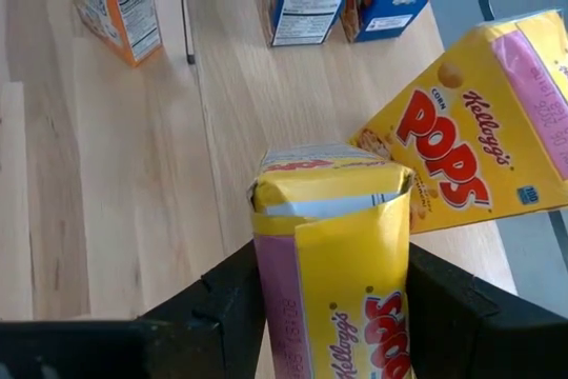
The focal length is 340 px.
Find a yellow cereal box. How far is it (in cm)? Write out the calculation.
Pixel: (501, 126)
Endpoints: (441, 54), (530, 211)
Apparent span = sqrt((530 - 441)^2 + (211 - 54)^2) = 180 px
Real span ≈ 7.1 cm
Distance from the camera = focal length * real span / apparent span = 340 * 7.1 / 180 = 13.4 cm
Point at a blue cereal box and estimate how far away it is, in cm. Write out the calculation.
Pixel: (303, 17)
Endpoints: (270, 23), (333, 23)
Apparent span = 333 - 270 = 63 px
Real span ≈ 4.2 cm
Distance from the camera = focal length * real span / apparent span = 340 * 4.2 / 63 = 22.7 cm
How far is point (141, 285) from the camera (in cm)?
31.6
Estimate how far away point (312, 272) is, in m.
0.074
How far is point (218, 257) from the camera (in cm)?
33.9
